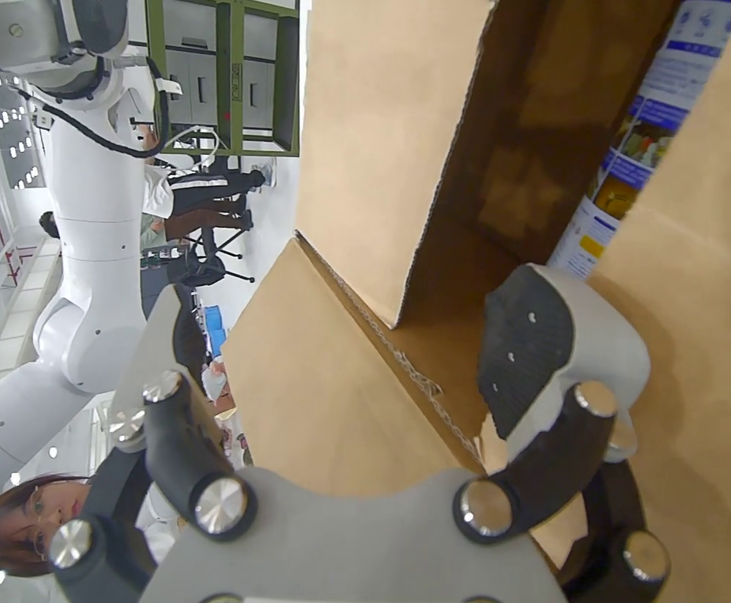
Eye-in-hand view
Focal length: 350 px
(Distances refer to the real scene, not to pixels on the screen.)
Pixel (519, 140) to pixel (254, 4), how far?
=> 168.5 centimetres
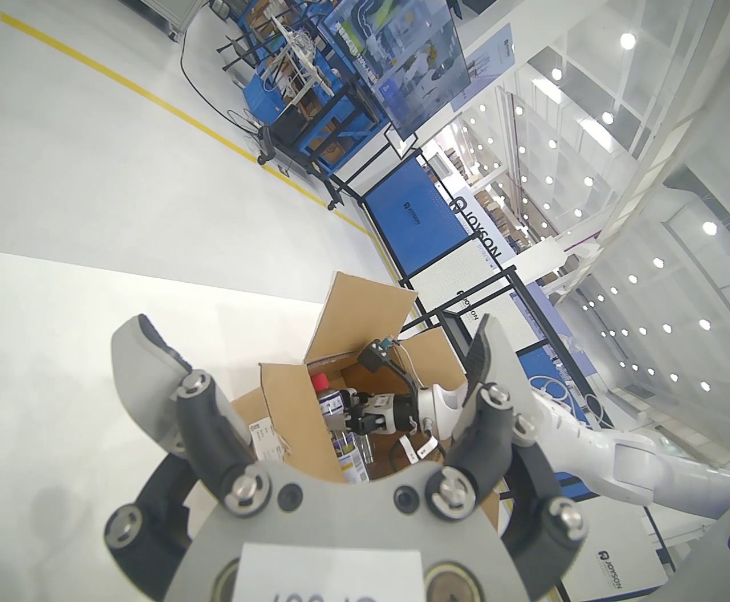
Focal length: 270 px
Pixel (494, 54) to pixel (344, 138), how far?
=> 182.0 centimetres
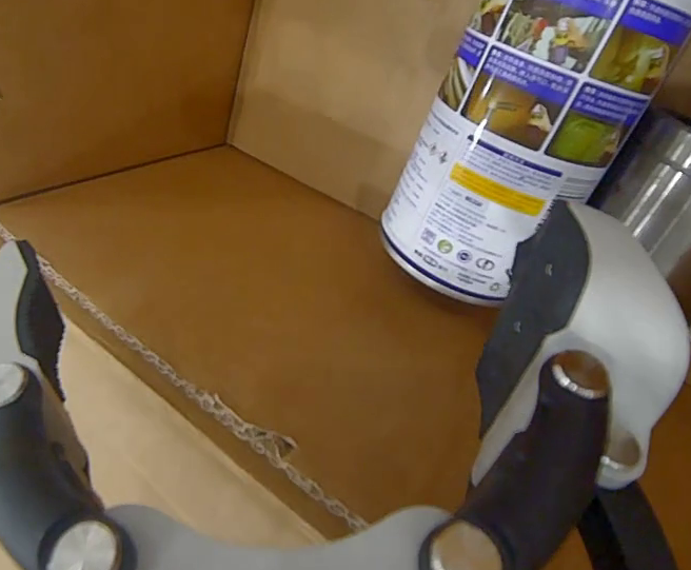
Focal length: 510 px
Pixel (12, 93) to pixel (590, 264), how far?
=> 18.8 centimetres
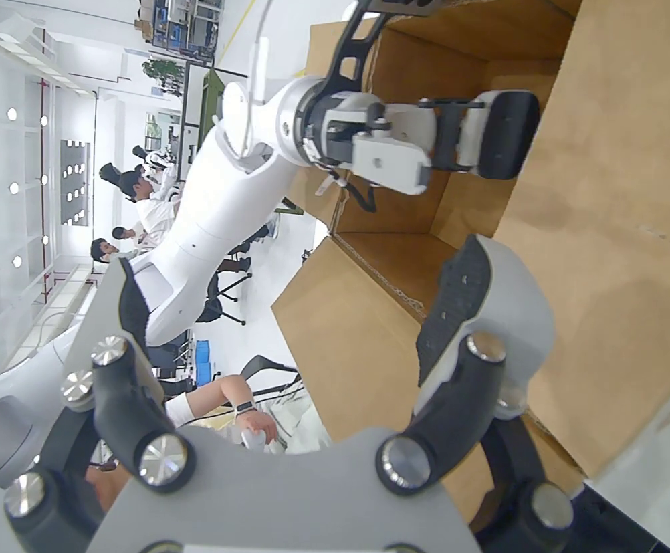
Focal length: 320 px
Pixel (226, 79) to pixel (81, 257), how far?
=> 610.9 centimetres
